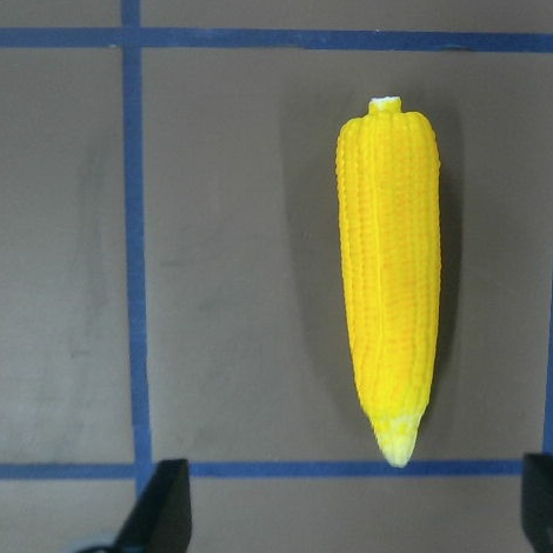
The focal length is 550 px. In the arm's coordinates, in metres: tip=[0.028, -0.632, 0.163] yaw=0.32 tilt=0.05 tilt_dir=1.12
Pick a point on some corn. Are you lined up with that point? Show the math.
Corn: pixel (386, 153)
Going straight down, the gripper lands at: (325, 358)
Error right in the picture ≈ 0.028 m
Error up in the picture ≈ 0.106 m
Picture right, in the arm's axes = (cos(yaw), sin(yaw)) = (cos(0.32), sin(0.32)) = (0.949, 0.315)
Picture up, in the arm's axes = (-sin(yaw), cos(yaw)) = (-0.315, 0.949)
Move = error right × picture right + error up × picture up = 0.028 × (0.949, 0.315) + 0.106 × (-0.315, 0.949) = (-0.007, 0.109) m
Target = tip + move = (0.028, -0.632) + (-0.007, 0.109) = (0.021, -0.523) m
Distance to move = √((-0.007)² + 0.109²) = 0.109 m
Lined up (within 0.02 m)? 0.109 ≥ 0.02, so no
